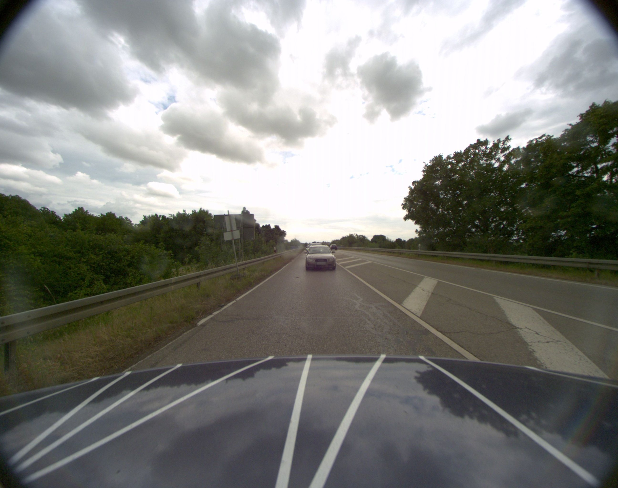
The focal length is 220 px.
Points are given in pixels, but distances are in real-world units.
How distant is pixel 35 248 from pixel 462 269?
2196cm

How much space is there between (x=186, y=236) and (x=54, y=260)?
25932mm

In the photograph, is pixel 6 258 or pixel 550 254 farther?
pixel 550 254

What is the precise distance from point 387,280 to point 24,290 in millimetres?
15922

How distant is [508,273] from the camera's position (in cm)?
985

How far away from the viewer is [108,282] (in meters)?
13.9

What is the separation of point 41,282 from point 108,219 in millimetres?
40577

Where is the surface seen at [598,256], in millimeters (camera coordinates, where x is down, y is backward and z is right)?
(425, -9542, 12660)

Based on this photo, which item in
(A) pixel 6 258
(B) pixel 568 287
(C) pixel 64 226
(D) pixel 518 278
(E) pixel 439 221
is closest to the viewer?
(B) pixel 568 287

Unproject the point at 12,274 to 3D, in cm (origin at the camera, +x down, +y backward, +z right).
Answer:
(119, -930, -1278)

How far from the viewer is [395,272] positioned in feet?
36.7

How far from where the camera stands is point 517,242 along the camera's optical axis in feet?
54.3

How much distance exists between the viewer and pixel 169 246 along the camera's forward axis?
3258 cm

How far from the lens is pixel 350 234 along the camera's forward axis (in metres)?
67.4

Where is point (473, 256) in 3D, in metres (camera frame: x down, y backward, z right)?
(0.59, -12.68, 9.53)

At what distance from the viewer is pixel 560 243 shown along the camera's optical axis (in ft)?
38.7

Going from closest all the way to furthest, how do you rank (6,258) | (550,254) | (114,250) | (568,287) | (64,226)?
(568,287), (6,258), (550,254), (114,250), (64,226)

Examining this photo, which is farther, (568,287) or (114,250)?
(114,250)

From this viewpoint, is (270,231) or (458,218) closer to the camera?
(458,218)

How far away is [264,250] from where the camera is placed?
21148mm

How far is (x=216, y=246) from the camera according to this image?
1128cm

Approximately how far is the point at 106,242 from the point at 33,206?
90.5 feet

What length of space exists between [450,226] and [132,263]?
25614mm
